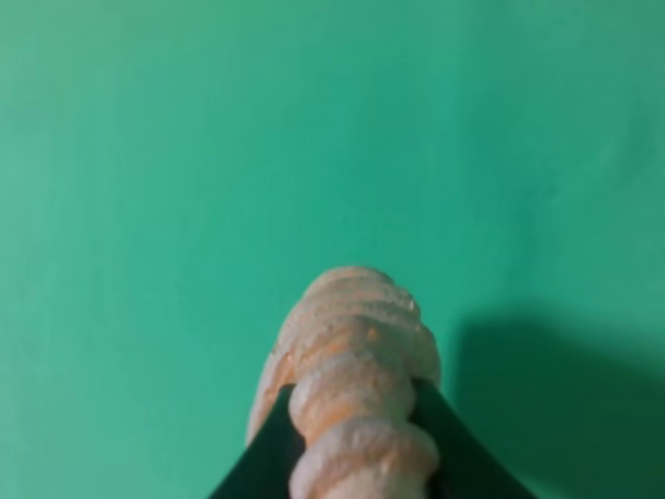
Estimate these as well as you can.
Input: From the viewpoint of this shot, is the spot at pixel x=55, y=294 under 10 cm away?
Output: no
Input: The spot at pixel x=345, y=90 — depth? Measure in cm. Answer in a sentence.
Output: The distance from the camera to the spot at pixel x=345, y=90 is 24.3 cm.
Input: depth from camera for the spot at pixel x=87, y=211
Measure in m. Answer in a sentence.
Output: Along the camera's viewing axis, the spot at pixel x=87, y=211 is 0.320 m out.
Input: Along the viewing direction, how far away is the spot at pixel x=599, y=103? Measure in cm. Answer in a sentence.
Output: From the lens, the spot at pixel x=599, y=103 is about 19.5 cm away.
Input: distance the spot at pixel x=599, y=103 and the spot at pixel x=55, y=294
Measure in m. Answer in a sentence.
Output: The vector from the spot at pixel x=599, y=103 to the spot at pixel x=55, y=294 has a length of 0.272 m.
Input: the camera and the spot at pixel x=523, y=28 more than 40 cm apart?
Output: no
